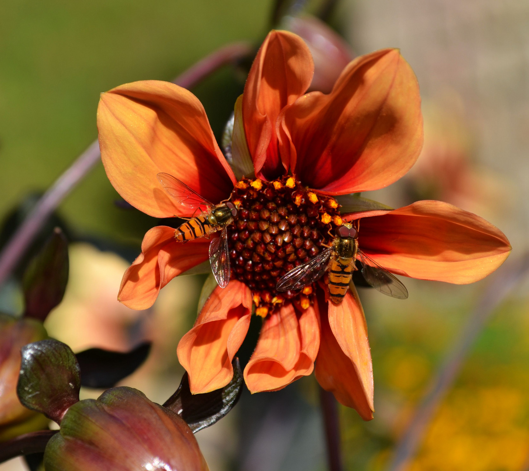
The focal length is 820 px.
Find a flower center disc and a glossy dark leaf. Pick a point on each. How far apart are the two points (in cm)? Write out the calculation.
Flower center disc: at (277, 237), depth ≈ 12.6 cm
Glossy dark leaf: at (47, 277), depth ≈ 11.9 cm
Difference across the image ≈ 3.4 cm
Depth difference = 12.6 - 11.9 = 0.7 cm
Distance = sqrt(difference across the image^2 + depth difference^2) = sqrt(3.4^2 + 0.7^2) = 3.5 cm
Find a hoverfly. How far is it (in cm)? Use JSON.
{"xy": [342, 269], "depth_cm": 11.5}
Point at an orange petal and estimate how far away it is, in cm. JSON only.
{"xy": [434, 243], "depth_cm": 11.4}
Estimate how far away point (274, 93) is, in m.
0.110
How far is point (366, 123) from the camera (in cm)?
11.0
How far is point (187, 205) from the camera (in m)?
0.118
